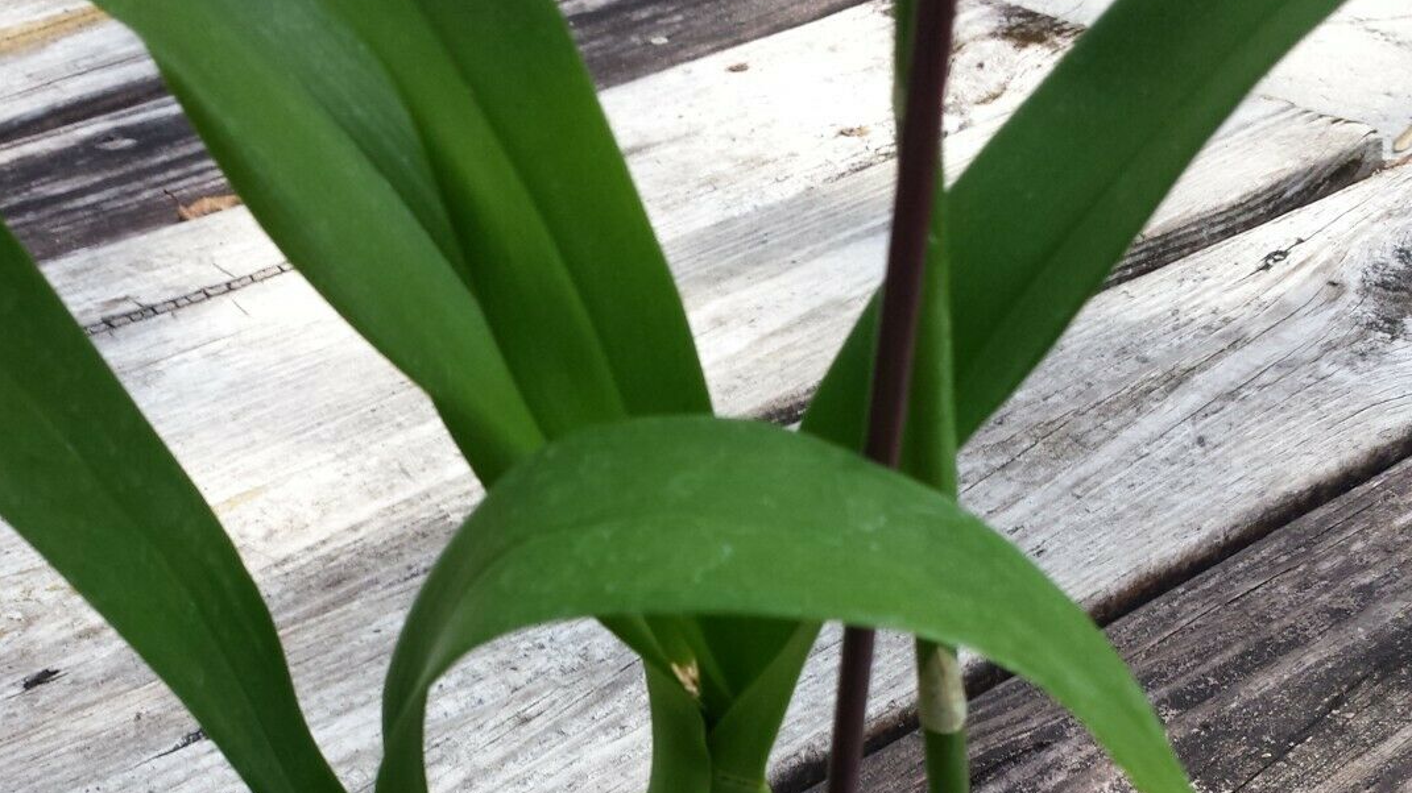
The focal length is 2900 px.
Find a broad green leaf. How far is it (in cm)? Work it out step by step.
Position in the image: (736, 559)
Edges: (413, 603), (1052, 585)
Size in the image = sqrt((1052 - 413)**2 + (603 - 585)**2) = 639 px
True size ~ 9.2 cm
Distance = focal length * true size / size in the image = 2900 * 9.2 / 639 = 41.8 cm
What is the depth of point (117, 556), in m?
0.500
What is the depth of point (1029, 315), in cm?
51.6
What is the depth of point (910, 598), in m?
0.403
